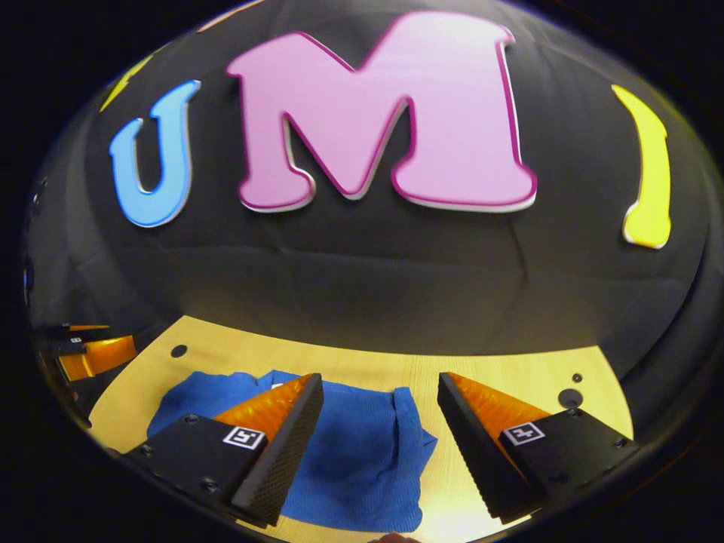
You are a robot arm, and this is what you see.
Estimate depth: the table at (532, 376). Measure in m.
0.312 meters
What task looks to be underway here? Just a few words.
Probably folding or handling cloth
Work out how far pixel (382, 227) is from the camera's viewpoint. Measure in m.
0.285 meters
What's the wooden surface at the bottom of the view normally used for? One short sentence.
It's normally used to put things on and work at.
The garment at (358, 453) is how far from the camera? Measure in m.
0.234 meters
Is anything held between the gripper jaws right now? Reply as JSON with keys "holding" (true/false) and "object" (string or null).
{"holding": false, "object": null}
